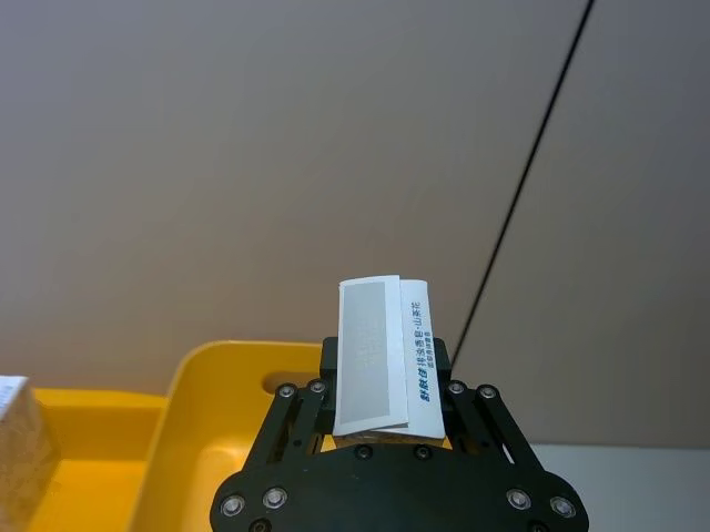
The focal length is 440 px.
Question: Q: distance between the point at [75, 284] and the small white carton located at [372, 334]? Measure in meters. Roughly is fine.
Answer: around 0.27 meters

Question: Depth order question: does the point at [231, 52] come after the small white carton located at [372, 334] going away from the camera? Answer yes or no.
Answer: yes

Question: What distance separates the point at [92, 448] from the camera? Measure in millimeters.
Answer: around 350 millimeters

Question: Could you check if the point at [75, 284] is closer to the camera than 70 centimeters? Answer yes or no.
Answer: yes

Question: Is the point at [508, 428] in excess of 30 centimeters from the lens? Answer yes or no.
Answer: no

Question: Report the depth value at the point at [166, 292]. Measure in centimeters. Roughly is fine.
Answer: around 32 centimeters

